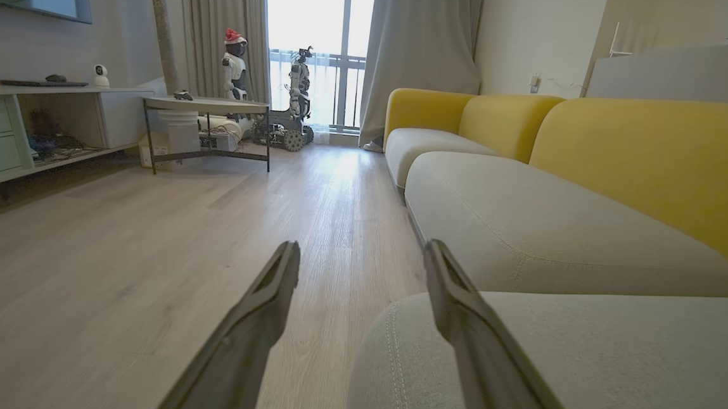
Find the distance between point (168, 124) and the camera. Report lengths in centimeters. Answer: About 193.2 cm from the camera.
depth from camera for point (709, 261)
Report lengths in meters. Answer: Looks like 0.604 m.
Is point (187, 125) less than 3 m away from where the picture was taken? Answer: yes
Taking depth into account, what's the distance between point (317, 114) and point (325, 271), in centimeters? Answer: ~281.2 cm
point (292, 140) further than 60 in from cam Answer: yes
